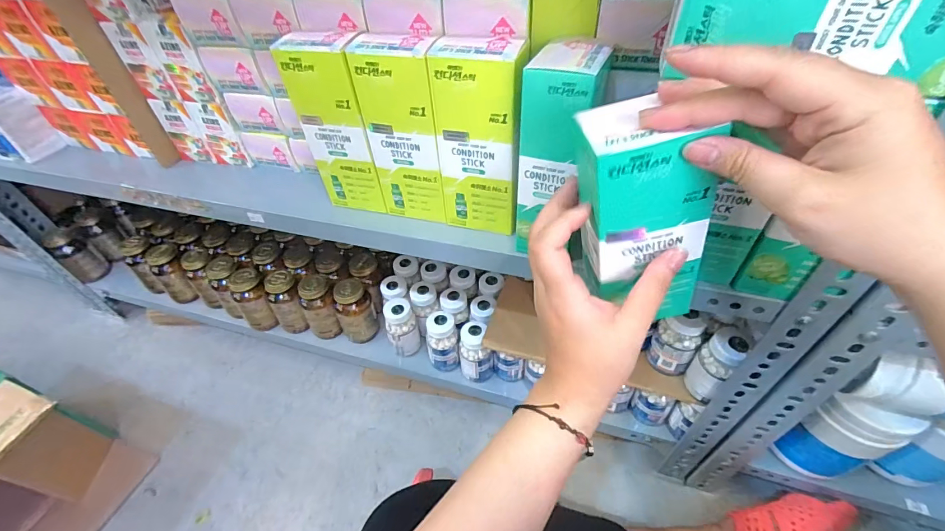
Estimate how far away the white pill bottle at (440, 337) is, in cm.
63.3
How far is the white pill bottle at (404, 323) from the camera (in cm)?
65.4
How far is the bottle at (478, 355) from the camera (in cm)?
61.4
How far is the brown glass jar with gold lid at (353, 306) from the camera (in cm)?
68.3
